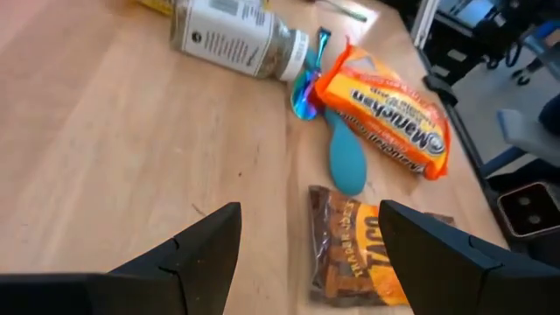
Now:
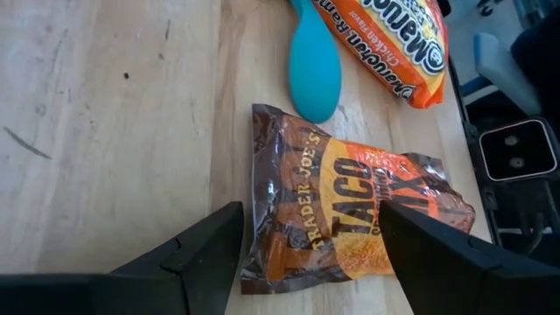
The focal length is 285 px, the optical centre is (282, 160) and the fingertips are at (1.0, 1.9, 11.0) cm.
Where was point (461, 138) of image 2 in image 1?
[483, 203]
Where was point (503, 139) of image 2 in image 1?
[518, 200]
